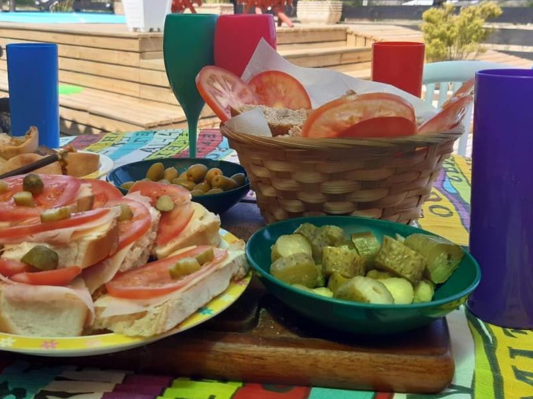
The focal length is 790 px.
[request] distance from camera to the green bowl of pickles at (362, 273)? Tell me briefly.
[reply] 516 mm.
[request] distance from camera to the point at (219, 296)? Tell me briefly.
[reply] 507 mm.
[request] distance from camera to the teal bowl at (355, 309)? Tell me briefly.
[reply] 461 mm.
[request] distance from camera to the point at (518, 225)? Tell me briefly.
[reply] 521 mm.
